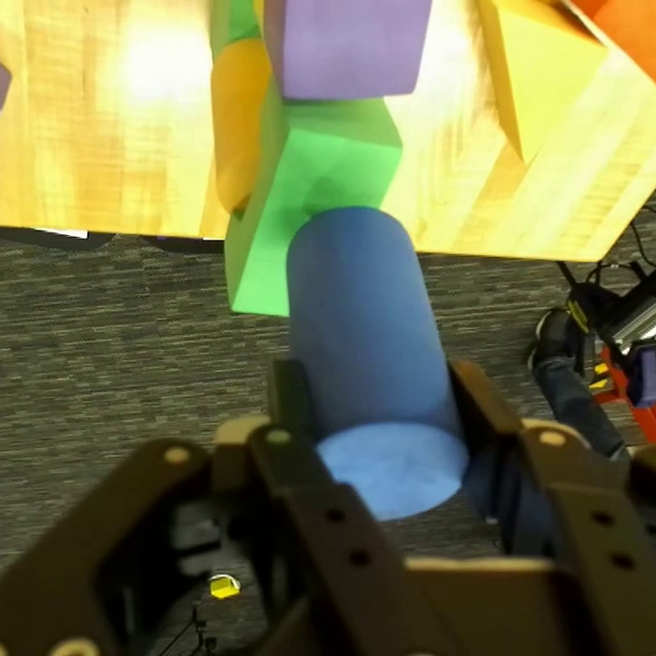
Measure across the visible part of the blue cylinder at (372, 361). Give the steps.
True size ≈ 3.4 cm
Opposite edges: (307, 380), (440, 343)
Size in pixels = √((440 − 307)² + (380 − 343)²) = 138 px
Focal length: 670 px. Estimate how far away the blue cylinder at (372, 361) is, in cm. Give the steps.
Distance = focal length × true size / size in pixels = 670 × 3.4 / 138 = 16.5 cm
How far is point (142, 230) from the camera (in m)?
0.456
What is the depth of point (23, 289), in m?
2.024
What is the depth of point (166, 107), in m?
0.391
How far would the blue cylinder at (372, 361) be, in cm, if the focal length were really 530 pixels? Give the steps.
Distance = focal length × true size / size in pixels = 530 × 3.4 / 138 = 13.1 cm
